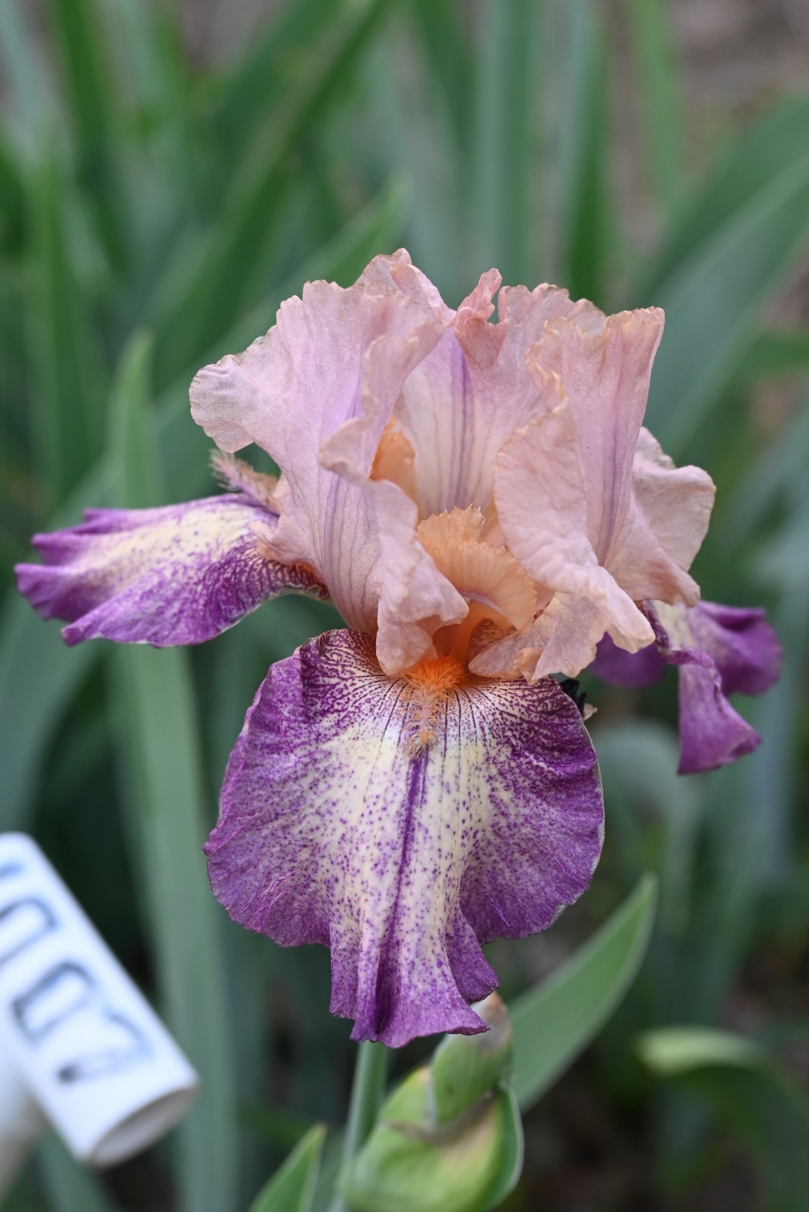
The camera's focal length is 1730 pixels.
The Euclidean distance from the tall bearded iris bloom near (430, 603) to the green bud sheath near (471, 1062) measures 86 millimeters.
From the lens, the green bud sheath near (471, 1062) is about 308 millimeters away.
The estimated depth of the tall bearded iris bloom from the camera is 284 millimeters.
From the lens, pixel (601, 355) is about 283 millimeters away.
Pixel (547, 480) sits 278 millimeters from the camera.
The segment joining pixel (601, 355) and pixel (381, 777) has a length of 78 millimeters.
